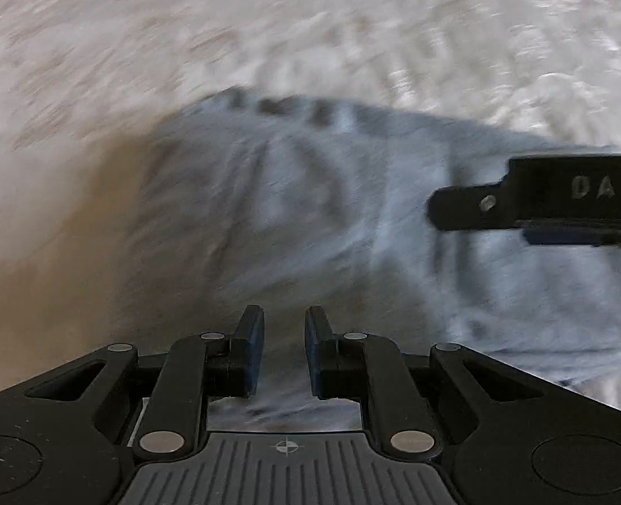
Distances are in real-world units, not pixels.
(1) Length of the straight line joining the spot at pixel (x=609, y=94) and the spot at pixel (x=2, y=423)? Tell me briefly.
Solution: About 0.503 m apart.
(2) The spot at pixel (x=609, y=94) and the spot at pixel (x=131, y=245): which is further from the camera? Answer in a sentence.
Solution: The spot at pixel (x=609, y=94) is more distant.
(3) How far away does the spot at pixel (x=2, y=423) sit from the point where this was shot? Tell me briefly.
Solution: Roughly 0.056 m.
